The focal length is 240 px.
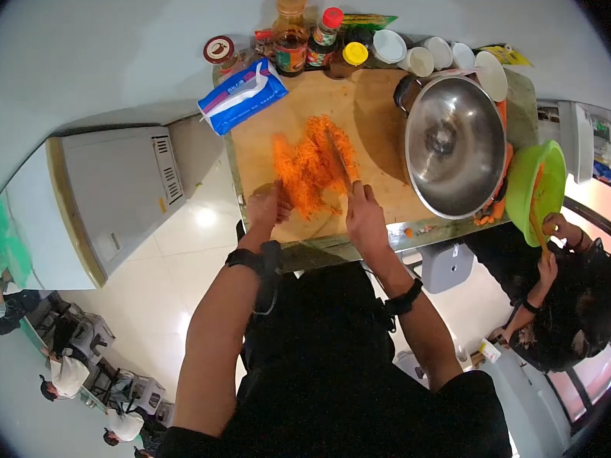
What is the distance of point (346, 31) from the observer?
347 mm

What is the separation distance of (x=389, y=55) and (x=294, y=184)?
37.9 cm

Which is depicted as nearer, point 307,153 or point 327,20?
point 327,20

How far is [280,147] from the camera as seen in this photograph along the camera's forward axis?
505 millimetres

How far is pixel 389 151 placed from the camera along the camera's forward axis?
552 mm

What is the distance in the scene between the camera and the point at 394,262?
0.425 metres

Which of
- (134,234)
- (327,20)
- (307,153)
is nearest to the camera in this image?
(327,20)

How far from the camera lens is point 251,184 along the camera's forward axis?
541 millimetres

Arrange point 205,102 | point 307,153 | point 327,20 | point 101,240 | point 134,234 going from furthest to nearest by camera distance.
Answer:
point 134,234, point 101,240, point 307,153, point 205,102, point 327,20

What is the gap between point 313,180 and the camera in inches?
21.52

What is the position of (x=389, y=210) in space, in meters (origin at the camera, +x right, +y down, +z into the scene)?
(0.232, -0.049, 0.618)

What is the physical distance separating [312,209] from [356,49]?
1.312ft

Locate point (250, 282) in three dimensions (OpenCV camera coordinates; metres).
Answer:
(-0.085, 0.084, 0.354)

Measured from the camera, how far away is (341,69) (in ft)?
1.386

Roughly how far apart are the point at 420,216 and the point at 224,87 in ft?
2.015

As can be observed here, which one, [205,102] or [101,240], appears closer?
[205,102]

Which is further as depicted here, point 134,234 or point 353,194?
point 134,234

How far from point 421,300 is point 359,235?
6.97 inches

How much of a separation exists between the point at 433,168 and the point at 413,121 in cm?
14.9

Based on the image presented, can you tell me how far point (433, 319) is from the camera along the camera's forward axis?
0.372 meters

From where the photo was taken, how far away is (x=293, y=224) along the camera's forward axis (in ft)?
2.094

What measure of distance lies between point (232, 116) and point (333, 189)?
0.955 feet

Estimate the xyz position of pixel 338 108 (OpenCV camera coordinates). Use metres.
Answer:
(0.081, -0.280, 0.493)
